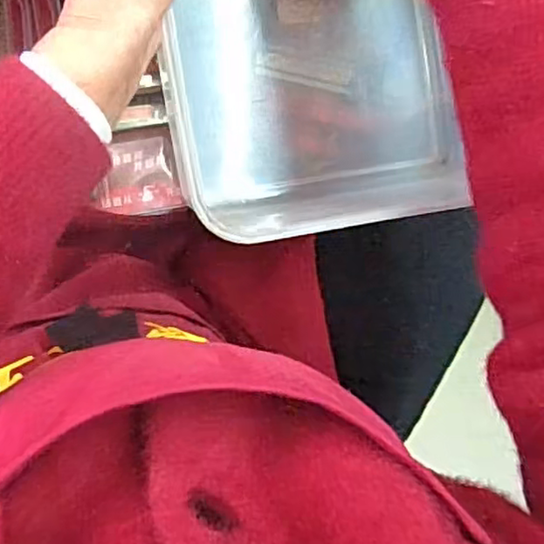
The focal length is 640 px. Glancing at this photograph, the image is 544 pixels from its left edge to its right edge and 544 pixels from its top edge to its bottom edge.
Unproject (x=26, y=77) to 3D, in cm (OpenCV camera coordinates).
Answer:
(-10.4, -8.3, 25.0)

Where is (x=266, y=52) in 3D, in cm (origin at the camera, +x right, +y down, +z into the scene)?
(-0.4, -14.7, 41.5)

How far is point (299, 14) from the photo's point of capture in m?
0.413

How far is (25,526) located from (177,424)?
61mm

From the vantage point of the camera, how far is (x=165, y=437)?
223 mm

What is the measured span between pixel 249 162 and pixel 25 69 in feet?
0.665

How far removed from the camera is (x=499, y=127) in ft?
0.970

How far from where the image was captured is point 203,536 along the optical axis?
0.190 m

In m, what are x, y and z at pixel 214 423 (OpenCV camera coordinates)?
(-0.022, 0.052, 0.234)

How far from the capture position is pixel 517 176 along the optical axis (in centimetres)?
29.4

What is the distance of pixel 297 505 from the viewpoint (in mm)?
215

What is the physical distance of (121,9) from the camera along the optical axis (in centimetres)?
25.7

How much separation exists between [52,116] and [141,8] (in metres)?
0.062

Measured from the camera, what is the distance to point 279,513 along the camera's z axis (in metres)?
0.212

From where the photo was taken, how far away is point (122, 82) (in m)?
0.277
